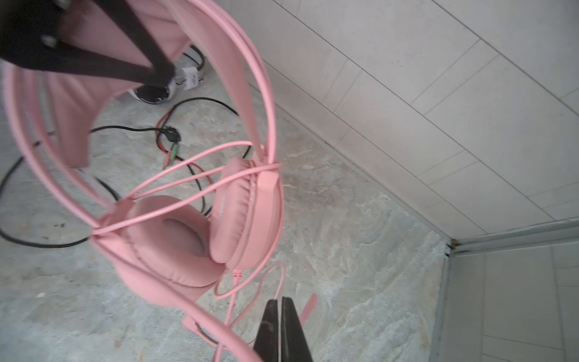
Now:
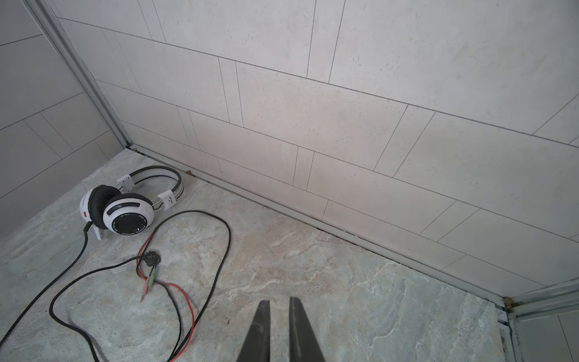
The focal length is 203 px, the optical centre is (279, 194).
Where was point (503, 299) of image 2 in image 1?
[451, 240]
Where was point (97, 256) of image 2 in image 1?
[108, 116]
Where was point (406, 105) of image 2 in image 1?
[478, 39]
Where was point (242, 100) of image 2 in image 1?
out of view
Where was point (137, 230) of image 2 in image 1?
[159, 100]
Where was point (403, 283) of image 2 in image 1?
[390, 213]
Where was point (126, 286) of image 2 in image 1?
[145, 154]
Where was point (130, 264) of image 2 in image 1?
[148, 133]
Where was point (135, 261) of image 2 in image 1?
[153, 133]
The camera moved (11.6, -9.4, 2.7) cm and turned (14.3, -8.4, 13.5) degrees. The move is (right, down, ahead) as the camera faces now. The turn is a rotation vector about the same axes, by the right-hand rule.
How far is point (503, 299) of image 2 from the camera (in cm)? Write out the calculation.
In image 1: (451, 240)
Lens distortion: small, but non-square pixels can throw off triangulation
Depth by eye ≈ 47.3 cm
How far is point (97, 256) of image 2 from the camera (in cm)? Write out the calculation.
In image 1: (108, 116)
Lens distortion: small
Without the rotation = (108, 116) rotated by (-14.3, 8.4, -13.5) degrees = (153, 207)
Disparity in x = 153 − 97 = 56 px
Pixels from centre = 153 − 279 = -126 px
Depth = (focal length × move right − pixels from centre × move ahead) / disparity = (203 × 11.6 − (-126) × 2.7) / 56 = (2354.8 − (-340.2)) / 56 = 2695 / 56 = 48.1 cm
